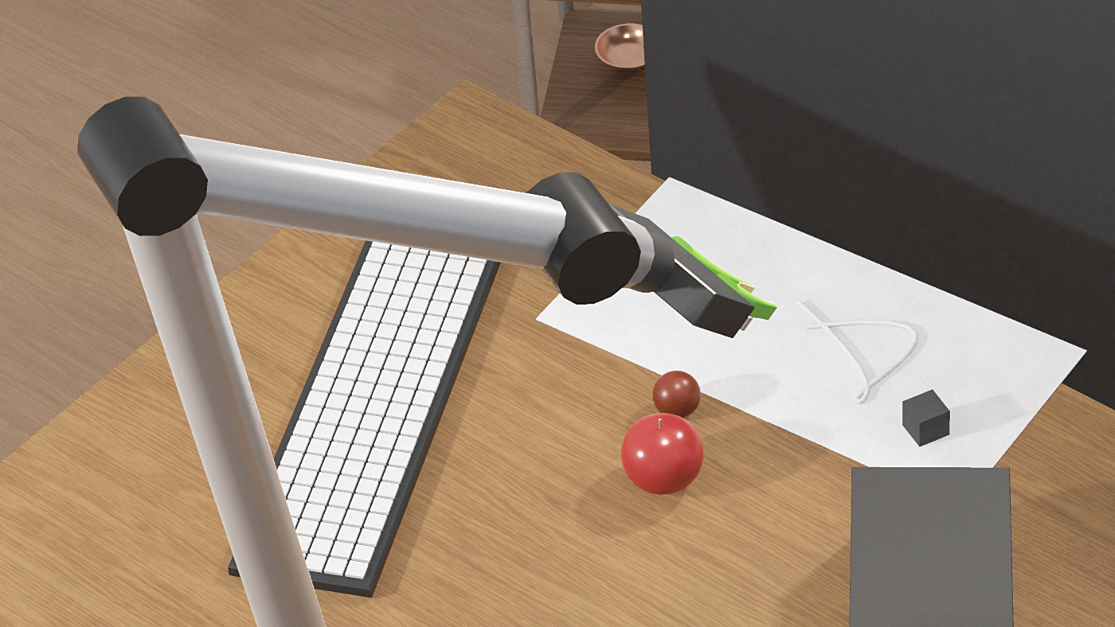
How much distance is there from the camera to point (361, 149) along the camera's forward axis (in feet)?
15.773

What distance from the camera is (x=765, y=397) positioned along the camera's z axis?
356.3cm

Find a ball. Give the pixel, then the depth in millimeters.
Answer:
[676, 393], 3521 millimeters

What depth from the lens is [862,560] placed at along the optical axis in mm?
3295

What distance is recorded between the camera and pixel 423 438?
11.596 ft

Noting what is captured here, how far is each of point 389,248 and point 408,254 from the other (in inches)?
0.79

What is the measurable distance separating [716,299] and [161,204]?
45.9cm

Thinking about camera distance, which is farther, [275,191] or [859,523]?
[859,523]

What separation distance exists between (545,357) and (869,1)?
536 mm

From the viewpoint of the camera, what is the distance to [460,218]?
9.211ft

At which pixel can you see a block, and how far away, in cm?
(925, 418), 349.0 cm

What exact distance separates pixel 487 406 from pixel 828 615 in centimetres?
39.6

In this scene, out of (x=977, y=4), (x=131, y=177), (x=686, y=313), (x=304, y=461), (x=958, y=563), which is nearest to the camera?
(x=131, y=177)

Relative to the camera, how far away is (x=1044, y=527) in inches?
135.13

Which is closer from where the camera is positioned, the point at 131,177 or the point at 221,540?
the point at 131,177

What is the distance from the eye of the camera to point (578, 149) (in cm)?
381.4

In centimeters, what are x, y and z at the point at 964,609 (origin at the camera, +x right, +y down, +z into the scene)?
(33.4, 24.3, 325.0)

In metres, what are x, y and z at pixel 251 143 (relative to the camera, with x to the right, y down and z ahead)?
(-0.373, -0.207, 4.827)

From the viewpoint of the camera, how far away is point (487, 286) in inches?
144.50
